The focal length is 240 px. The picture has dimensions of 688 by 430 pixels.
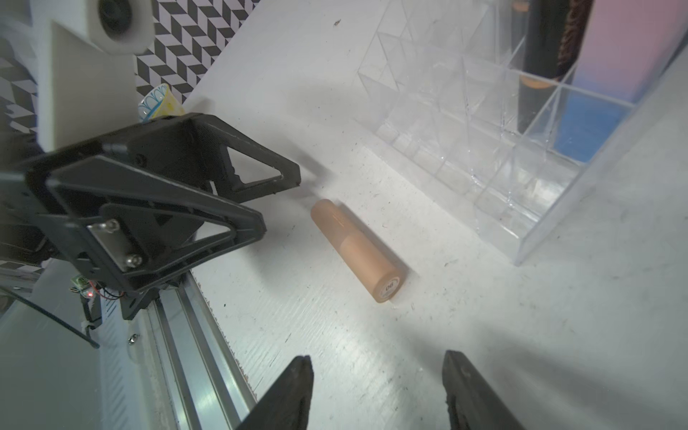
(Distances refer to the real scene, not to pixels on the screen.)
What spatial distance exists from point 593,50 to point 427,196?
0.095 meters

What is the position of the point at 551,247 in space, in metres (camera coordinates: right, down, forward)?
(0.093, 0.010, 0.118)

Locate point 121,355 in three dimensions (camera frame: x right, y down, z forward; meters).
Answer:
(-0.237, 0.118, 0.234)

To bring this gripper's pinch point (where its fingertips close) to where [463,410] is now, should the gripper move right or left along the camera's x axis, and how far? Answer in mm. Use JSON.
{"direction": "right", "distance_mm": 28}

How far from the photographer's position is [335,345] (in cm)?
14.7

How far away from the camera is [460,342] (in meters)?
0.121

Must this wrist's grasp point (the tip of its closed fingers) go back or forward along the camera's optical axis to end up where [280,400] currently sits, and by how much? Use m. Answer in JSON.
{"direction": "back", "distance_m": 0.029}

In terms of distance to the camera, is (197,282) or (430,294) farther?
(197,282)

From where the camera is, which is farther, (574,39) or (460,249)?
(460,249)

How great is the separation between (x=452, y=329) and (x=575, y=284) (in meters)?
0.058

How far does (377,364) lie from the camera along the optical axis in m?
0.134

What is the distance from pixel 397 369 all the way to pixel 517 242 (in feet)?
0.293

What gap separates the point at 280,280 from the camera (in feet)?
0.610

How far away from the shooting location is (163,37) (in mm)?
453

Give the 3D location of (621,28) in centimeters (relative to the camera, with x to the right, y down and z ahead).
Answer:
(7.5, -5.4, 7.0)

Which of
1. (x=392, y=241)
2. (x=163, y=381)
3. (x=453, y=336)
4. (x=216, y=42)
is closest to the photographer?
(x=453, y=336)

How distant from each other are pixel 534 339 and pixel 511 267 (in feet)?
0.103

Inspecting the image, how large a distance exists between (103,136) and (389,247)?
0.169m

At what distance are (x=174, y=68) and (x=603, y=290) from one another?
0.691 m

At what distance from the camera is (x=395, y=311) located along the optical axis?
0.140 metres

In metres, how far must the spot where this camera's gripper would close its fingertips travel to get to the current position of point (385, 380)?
0.044

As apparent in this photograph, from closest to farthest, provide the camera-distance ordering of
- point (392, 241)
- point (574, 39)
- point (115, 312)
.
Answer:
point (574, 39), point (392, 241), point (115, 312)

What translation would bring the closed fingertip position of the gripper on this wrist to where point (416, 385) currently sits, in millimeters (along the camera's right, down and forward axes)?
(26, 25, 27)

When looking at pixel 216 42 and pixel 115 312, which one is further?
pixel 216 42

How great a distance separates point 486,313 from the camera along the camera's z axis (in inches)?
4.74

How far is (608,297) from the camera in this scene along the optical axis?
0.103 m

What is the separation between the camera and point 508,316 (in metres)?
0.116
